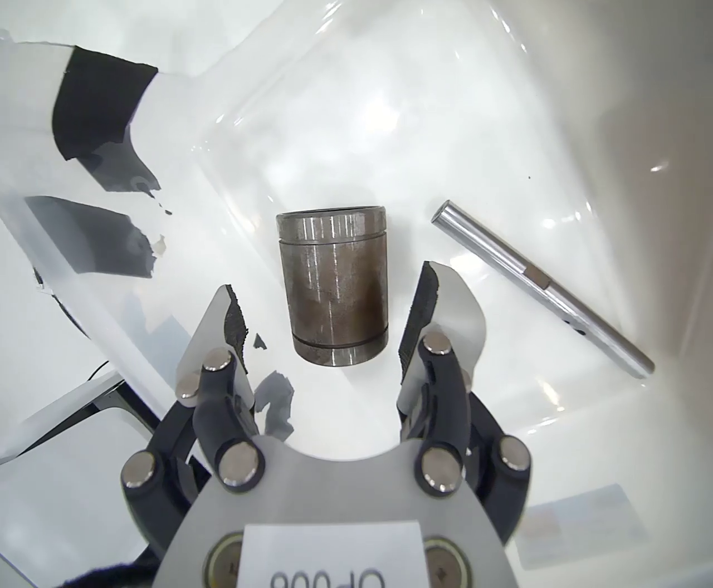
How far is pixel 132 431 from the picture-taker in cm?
35.6

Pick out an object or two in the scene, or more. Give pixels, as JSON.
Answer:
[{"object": "bright steel rod", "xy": [542, 289]}, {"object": "dark steel sleeve", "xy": [333, 300]}, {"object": "clear bin", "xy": [612, 112]}]

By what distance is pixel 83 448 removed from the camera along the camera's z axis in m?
0.297

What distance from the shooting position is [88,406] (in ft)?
1.176

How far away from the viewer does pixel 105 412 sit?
0.348 m
